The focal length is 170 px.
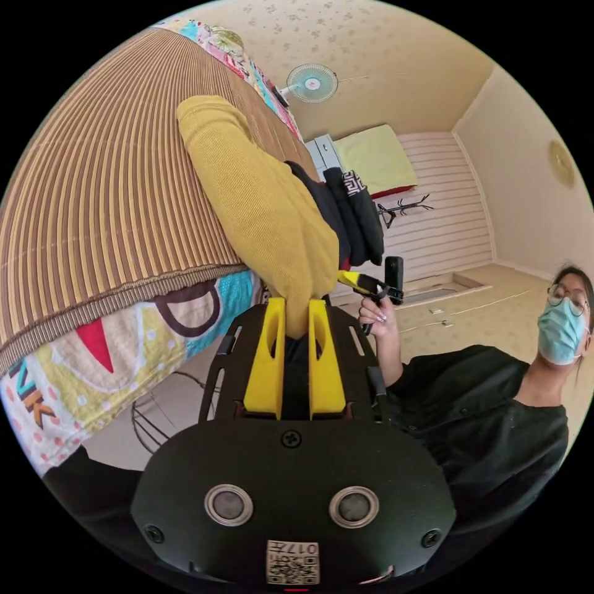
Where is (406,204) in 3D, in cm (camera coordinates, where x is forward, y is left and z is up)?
(271.9, -208.1, 194.6)

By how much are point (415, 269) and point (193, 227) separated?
403.2 centimetres

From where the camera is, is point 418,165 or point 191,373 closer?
point 191,373

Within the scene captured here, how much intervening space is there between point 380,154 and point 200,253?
3.673m

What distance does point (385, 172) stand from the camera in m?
2.351

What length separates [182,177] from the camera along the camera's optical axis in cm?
16.9

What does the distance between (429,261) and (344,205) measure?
342.8cm

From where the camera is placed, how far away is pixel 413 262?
124.50 inches

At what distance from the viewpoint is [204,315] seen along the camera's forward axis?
9.23 inches

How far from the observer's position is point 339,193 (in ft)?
2.467

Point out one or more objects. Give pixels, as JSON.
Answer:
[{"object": "yellow shirt", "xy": [260, 204]}, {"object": "fan", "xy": [311, 82]}, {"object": "striped mat", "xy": [105, 172]}]

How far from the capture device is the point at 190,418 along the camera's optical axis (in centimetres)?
88.2

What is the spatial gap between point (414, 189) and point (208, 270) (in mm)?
4017

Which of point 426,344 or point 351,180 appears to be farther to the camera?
point 426,344

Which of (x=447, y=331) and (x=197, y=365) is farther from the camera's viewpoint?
(x=447, y=331)

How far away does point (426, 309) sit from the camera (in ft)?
6.654

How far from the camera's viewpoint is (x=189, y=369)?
965 mm

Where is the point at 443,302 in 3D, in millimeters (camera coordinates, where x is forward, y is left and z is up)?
(2014, -2079, 25)
